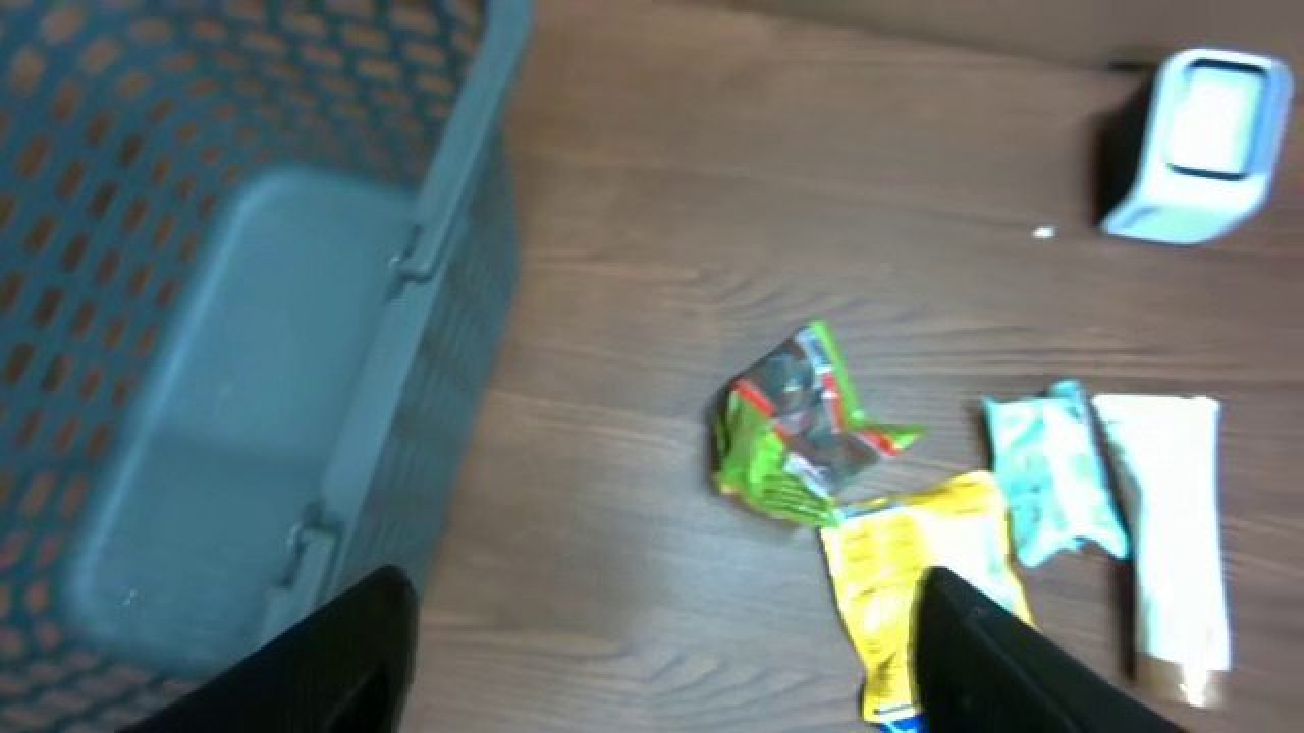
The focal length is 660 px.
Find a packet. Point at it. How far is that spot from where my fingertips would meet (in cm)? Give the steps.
Where the fingertips would meet: at (649, 602), depth ≈ 9.5 cm
Packet: at (1048, 461), depth ≈ 46.6 cm
Forward = object depth − fingertip depth = 46.6 − 9.5 = 37.1 cm
Right of the fingertips ≈ 27.9 cm
Down from the fingertips ≈ 3.2 cm
Total distance = √(forward² + right² + down²) = √(37.1² + 27.9² + 3.2²) = 46.5 cm
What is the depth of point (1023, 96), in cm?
57.8
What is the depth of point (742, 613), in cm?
47.0
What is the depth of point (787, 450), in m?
0.446
